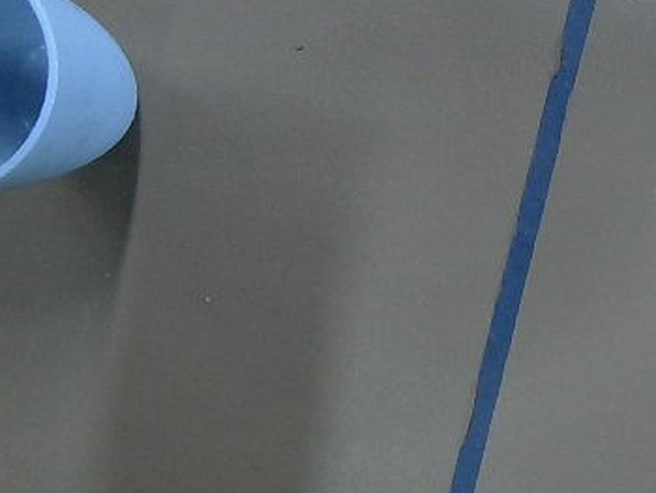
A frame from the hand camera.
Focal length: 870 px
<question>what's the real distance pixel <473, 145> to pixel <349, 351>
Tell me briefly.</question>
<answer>About 10 centimeters, straight-line.</answer>
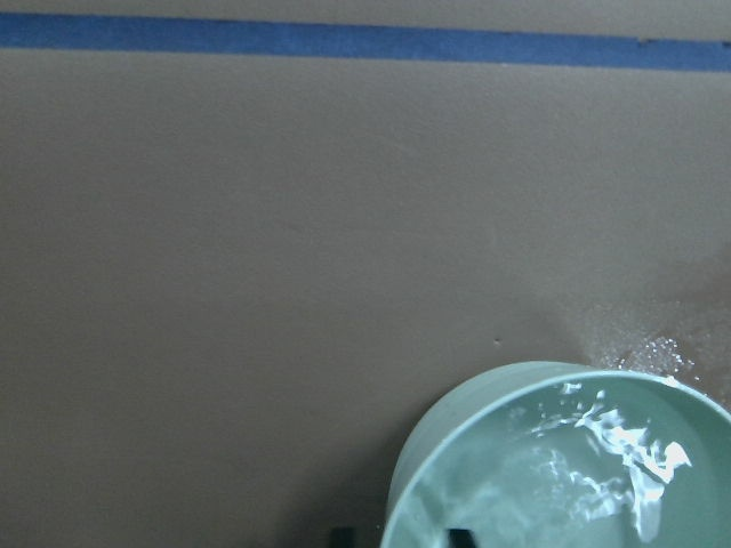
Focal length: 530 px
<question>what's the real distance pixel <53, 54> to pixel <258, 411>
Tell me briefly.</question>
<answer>About 12 centimeters, straight-line.</answer>
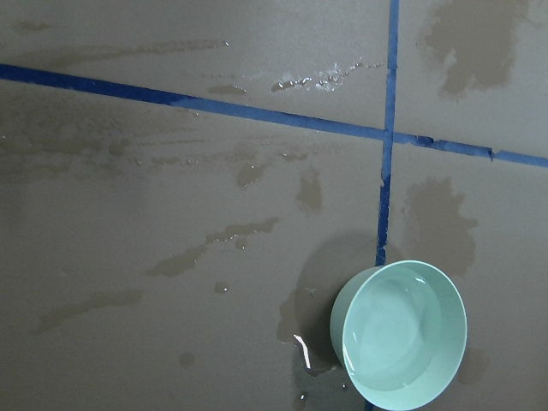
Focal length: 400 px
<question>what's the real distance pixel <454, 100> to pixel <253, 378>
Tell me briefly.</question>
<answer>About 32 centimeters, straight-line.</answer>
